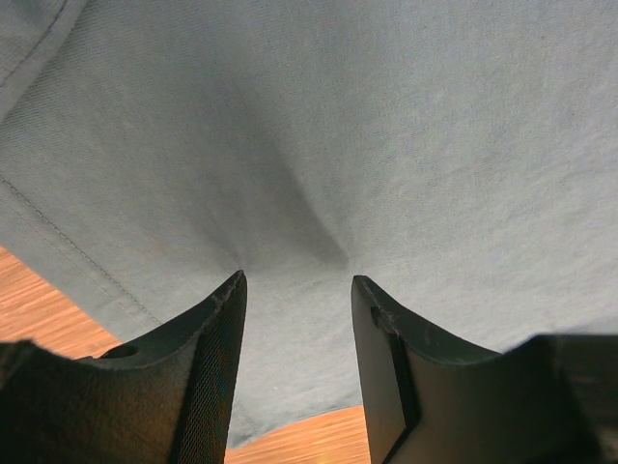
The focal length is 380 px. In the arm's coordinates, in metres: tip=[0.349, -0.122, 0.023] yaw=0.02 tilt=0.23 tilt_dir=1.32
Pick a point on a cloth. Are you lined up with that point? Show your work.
Cloth: at (423, 147)
Where the gripper would land: (300, 262)
Offset right in the picture ≈ 0.042 m
Offset up in the picture ≈ 0.051 m
Picture right, in the arm's axes = (cos(yaw), sin(yaw)) = (cos(0.02), sin(0.02)) = (1.000, 0.020)
Picture up, in the arm's axes = (-sin(yaw), cos(yaw)) = (-0.020, 1.000)
Move = offset right × picture right + offset up × picture up = 0.042 × (1.000, 0.020) + 0.051 × (-0.020, 1.000) = (0.041, 0.052) m
Target = tip + move = (0.349, -0.122) + (0.041, 0.052) = (0.390, -0.070) m
Length of the move = √(0.041² + 0.052²) = 0.066 m
Lined up (within 0.02 m)? 0.066 ≥ 0.02, so no
